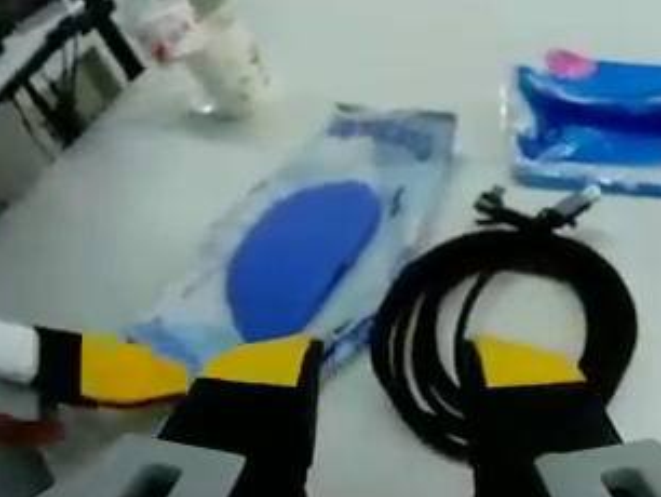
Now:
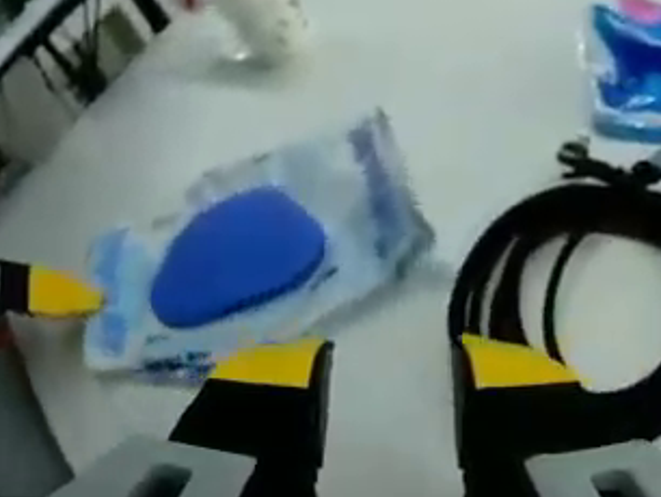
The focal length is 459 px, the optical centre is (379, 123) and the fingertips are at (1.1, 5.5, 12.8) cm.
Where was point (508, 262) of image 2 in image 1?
[426, 300]
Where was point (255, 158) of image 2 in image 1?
[221, 207]
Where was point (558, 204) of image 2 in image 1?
[471, 248]
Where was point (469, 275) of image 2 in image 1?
[389, 315]
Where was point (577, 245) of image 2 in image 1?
[487, 283]
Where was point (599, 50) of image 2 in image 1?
[520, 108]
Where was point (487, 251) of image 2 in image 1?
[406, 292]
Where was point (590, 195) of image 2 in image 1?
[502, 239]
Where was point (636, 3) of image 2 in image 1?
[563, 58]
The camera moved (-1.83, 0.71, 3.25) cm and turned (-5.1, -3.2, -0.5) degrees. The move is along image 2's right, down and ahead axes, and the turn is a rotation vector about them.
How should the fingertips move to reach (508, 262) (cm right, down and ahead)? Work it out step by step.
Same point in image 1: (426, 300)
Lens distortion: too large to triangulate
Depth ≈ 17.2 cm
Right of the camera ≈ 5.1 cm
Down from the camera ≈ 5.5 cm
From the fingertips = (right, down, depth) - fingertips = (5.1, 5.5, 17.2) - (1.1, 5.5, 12.8) = (4.0, 0.0, 4.4) cm
Would the fingertips close on that exact spot? no
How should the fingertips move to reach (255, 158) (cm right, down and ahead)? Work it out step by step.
Same point in image 1: (221, 207)
Lens distortion: small
With the camera's turn undone = (221, 207) rotated by (5.1, 3.2, 0.5) degrees = (250, 163)
Parallax in x = 250 - 255 = -5 px, too small to triangulate
Depth ≈ 28.7 cm
Right of the camera ≈ -8.0 cm
Down from the camera ≈ 2.3 cm
From the fingertips = (right, down, depth) - fingertips = (-8.0, 2.3, 28.7) - (1.1, 5.5, 12.8) = (-9.1, -3.2, 15.9) cm
Would the fingertips close on that exact spot? no
